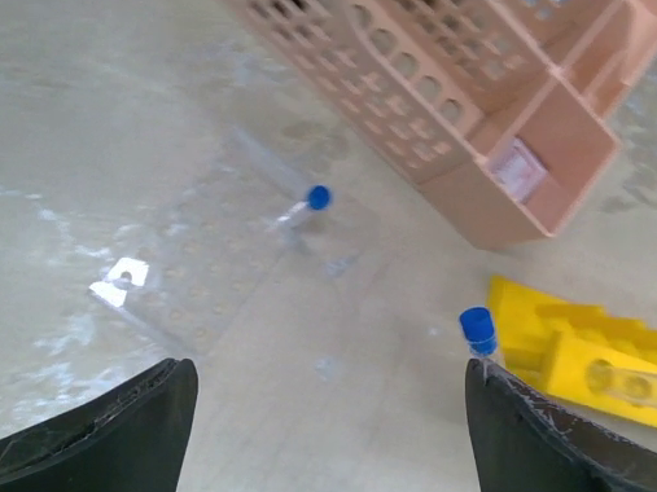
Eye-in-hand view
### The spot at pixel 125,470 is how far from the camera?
10.2cm

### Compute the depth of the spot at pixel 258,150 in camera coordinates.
38.0cm

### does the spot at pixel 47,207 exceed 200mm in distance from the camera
yes

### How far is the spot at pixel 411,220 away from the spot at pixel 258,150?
11.8cm

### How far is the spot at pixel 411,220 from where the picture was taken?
40.3cm

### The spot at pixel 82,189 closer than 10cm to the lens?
no

